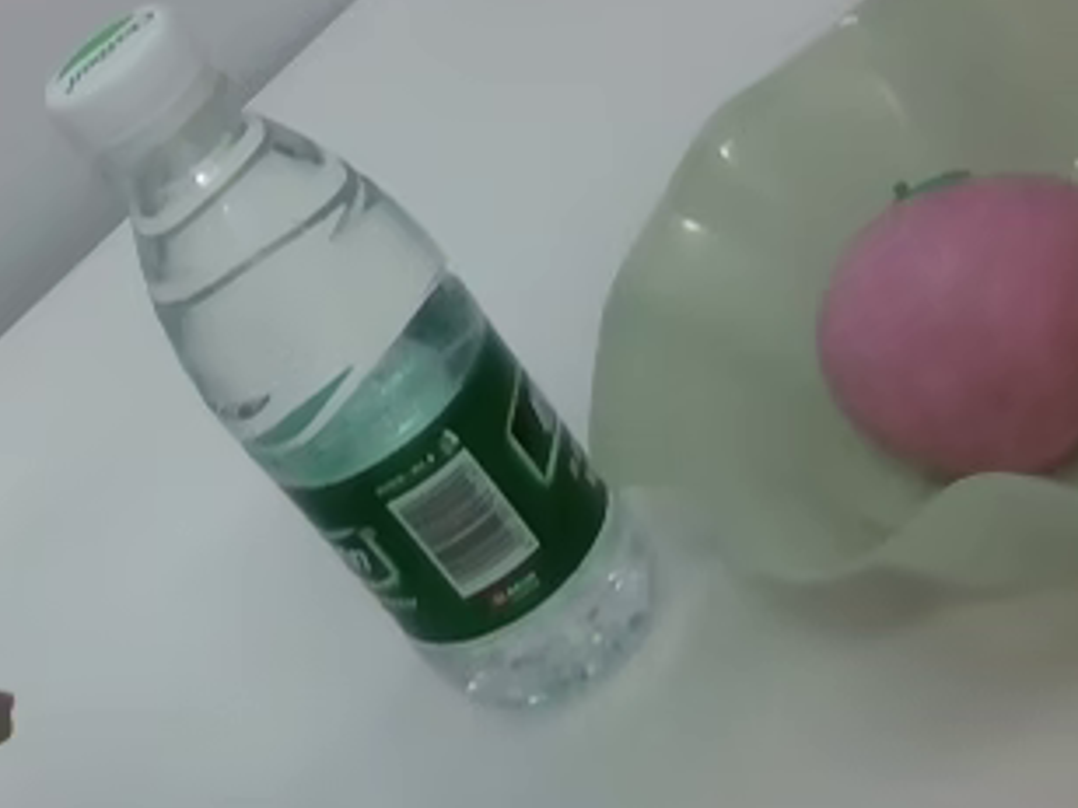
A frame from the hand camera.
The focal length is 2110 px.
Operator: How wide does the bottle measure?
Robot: 6 centimeters
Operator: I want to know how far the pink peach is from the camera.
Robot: 42 centimeters
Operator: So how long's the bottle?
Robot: 18 centimeters
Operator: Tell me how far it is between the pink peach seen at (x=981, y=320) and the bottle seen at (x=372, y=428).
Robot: 12 centimeters
